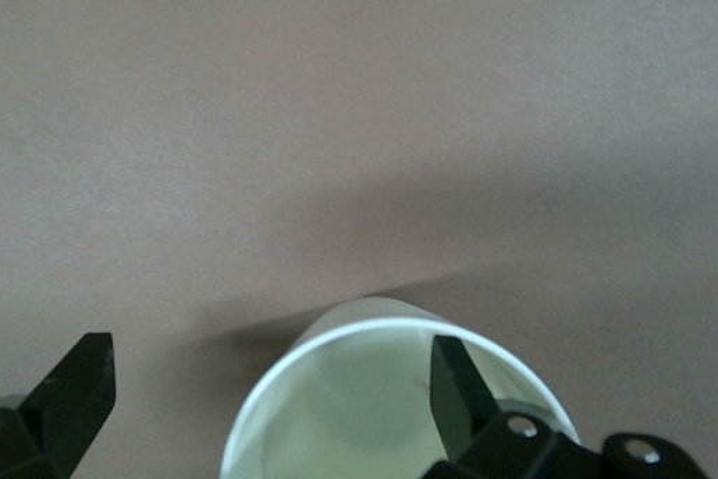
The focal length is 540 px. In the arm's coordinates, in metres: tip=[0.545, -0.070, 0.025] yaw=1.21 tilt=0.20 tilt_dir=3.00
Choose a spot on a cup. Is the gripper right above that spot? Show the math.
Cup: at (337, 417)
Where the gripper would land: (272, 366)
Gap right in the picture ≈ 0.019 m
Gap up in the picture ≈ -0.026 m
Picture right, in the arm's axes = (cos(yaw), sin(yaw)) = (cos(1.21), sin(1.21)) = (0.353, 0.936)
Picture up, in the arm's axes = (-sin(yaw), cos(yaw)) = (-0.936, 0.353)
Move = gap right × picture right + gap up × picture up = 0.019 × (0.353, 0.936) + (-0.026) × (-0.936, 0.353) = (0.031, 0.009) m
Target = tip + move = (0.545, -0.070) + (0.031, 0.009) = (0.576, -0.061) m
Distance to move = √(0.031² + 0.009²) = 0.032 m
Lined up (within 0.02 m)? 0.032 ≥ 0.02, so no
